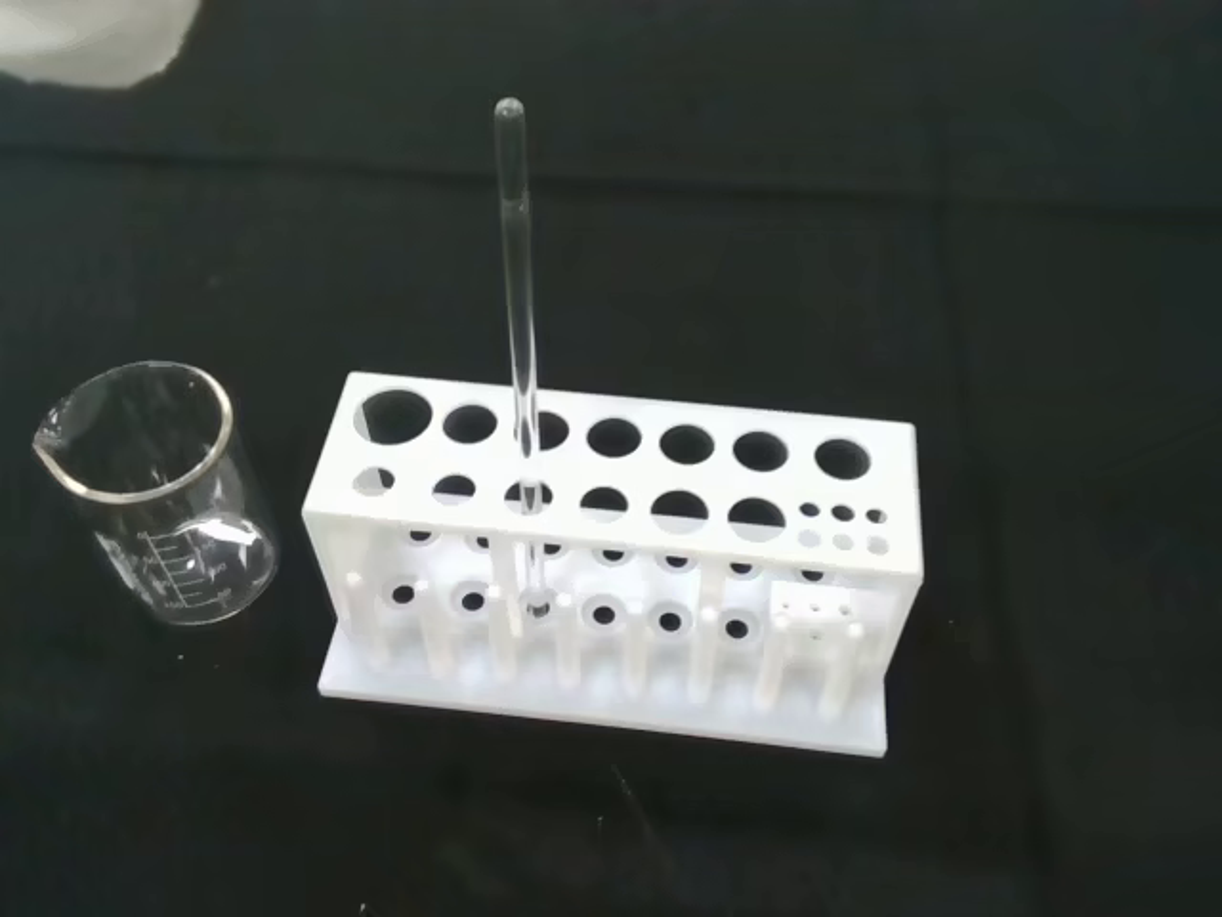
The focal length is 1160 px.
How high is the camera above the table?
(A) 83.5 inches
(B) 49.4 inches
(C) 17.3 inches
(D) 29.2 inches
C
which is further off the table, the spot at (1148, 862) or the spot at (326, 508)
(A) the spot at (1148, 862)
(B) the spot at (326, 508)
B
